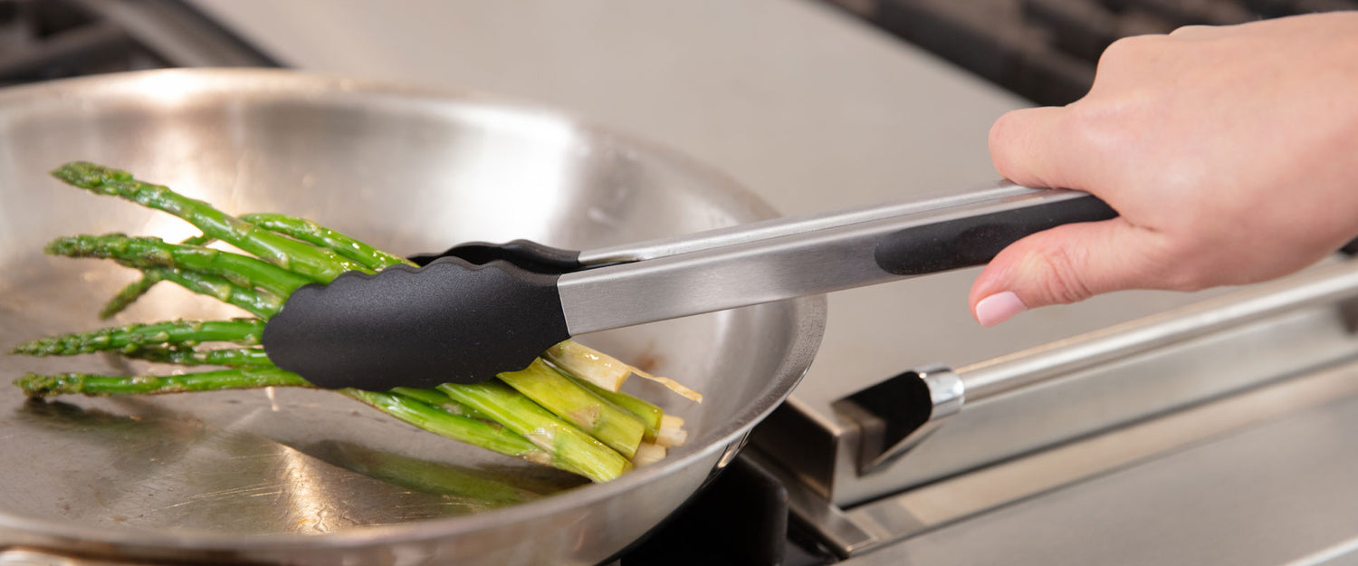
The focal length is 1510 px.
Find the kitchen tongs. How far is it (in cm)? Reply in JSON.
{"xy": [630, 283], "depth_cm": 40.5}
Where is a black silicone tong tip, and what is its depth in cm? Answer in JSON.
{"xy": [418, 326], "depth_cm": 42.4}
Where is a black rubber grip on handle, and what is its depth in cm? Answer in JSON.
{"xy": [980, 235], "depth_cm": 40.1}
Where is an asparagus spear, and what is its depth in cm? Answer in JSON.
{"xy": [272, 293], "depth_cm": 47.6}
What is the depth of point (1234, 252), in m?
0.385
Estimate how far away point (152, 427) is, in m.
0.463
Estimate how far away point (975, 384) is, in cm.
47.5
